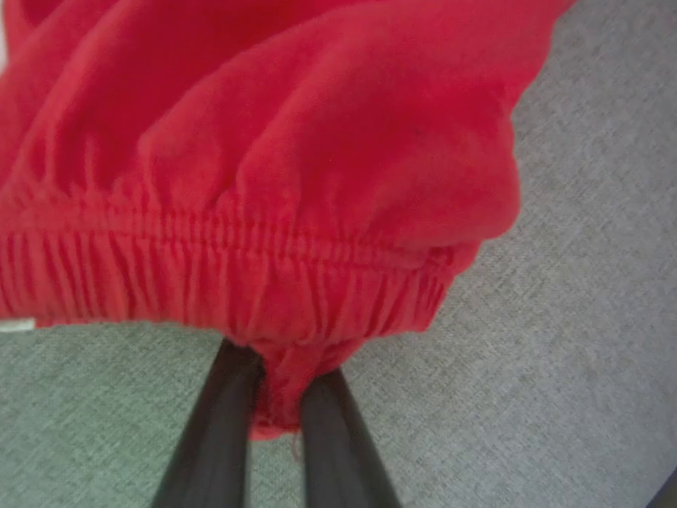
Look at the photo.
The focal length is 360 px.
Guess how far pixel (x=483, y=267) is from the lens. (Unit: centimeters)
12.0
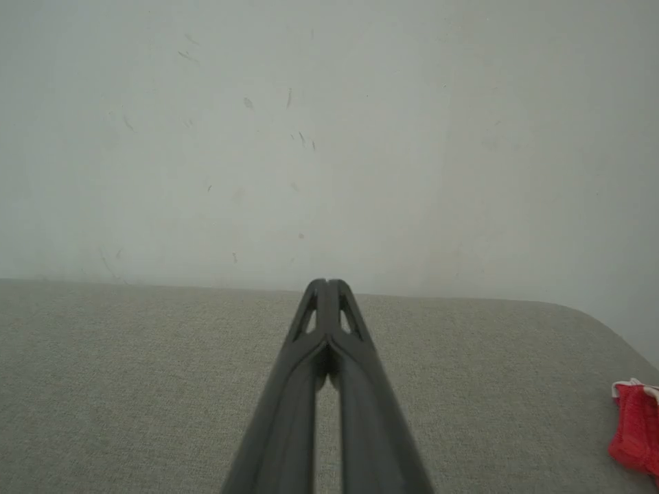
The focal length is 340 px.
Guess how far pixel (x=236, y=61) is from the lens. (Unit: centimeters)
48.2
